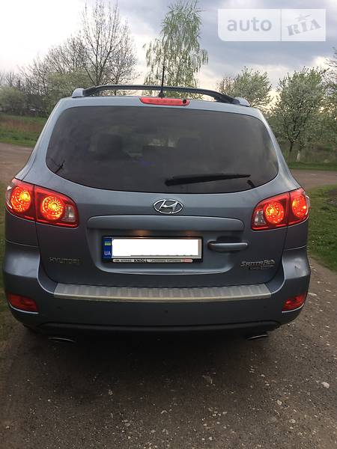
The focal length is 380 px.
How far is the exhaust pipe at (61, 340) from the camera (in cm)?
228.8
